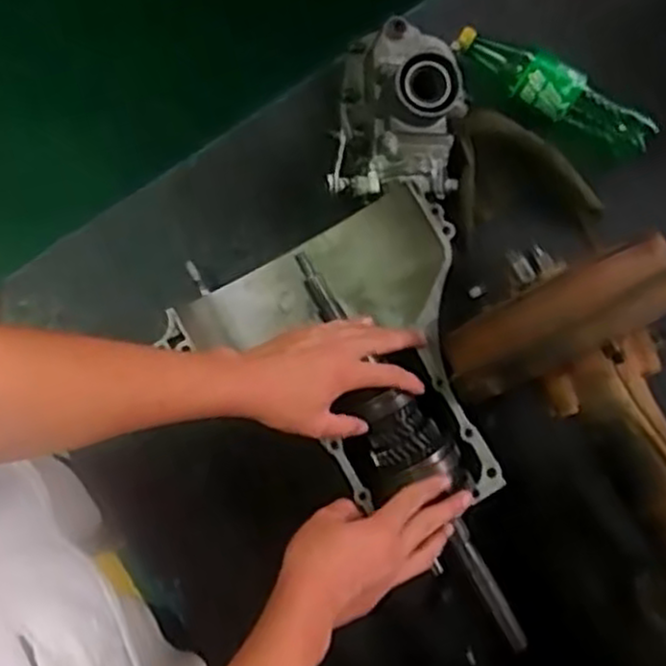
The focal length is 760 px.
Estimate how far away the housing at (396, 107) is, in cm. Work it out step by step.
Edges: (396, 16), (396, 181)
Real span ≈ 17.4 cm
Span in pixels = 181 - 16 = 165 px
Depth = focal length × real span / span in pixels = 760 × 17.4 / 165 = 80.1 cm
